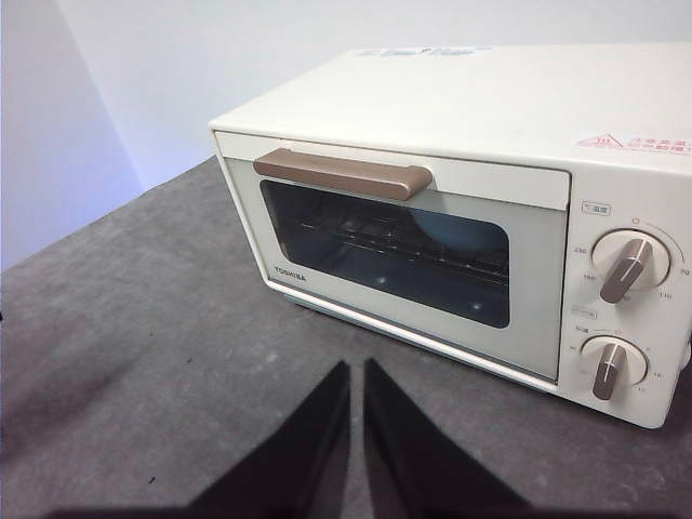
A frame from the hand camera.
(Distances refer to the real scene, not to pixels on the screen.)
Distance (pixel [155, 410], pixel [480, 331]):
11 in
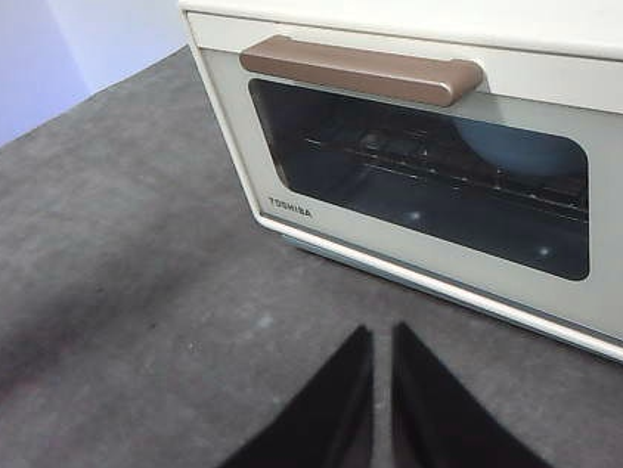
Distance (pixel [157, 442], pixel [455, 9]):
12 in
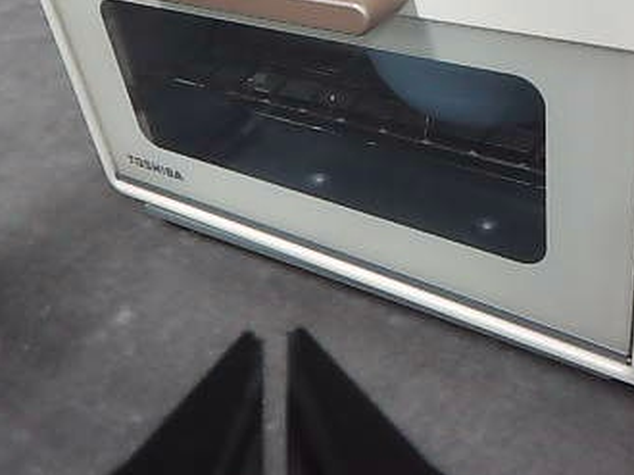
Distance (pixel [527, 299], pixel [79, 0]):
10 in
